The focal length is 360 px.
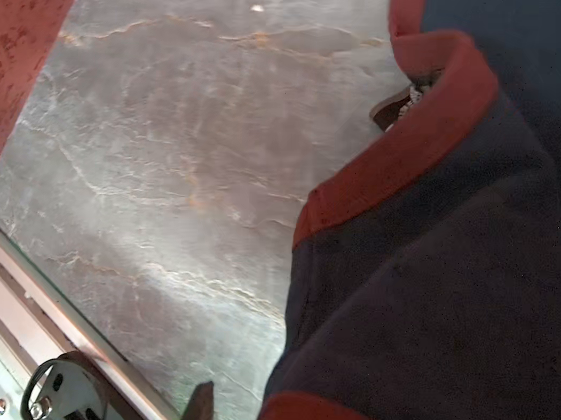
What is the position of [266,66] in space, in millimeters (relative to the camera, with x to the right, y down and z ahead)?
(-9, -81, 213)

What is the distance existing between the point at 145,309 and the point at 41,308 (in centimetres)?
9.1

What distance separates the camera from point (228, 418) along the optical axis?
197 millimetres

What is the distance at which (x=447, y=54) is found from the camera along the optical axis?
0.17 m

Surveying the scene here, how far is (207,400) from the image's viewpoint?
0.09 meters

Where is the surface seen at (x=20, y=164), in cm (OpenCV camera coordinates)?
(-20.8, -3.3, 26.5)

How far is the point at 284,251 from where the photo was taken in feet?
0.65

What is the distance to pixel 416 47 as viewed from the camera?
0.18m

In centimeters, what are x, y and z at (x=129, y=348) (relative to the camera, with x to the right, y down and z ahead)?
(-9.5, 8.0, 21.9)

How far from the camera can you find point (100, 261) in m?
0.23

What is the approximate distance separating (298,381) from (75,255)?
8.15 inches

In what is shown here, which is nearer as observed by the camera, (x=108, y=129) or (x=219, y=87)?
(x=219, y=87)

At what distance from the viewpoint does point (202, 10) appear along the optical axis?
23.0 centimetres

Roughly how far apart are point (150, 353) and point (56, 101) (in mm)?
192

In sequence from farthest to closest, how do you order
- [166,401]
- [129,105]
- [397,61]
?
[129,105] → [166,401] → [397,61]

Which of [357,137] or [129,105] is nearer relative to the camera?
[357,137]

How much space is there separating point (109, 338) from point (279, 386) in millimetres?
172

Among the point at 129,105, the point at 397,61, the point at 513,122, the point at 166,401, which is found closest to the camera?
the point at 513,122

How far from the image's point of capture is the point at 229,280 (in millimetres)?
205

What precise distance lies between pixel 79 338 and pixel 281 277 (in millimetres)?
147

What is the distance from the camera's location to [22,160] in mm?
264

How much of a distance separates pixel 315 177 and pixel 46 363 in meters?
0.20
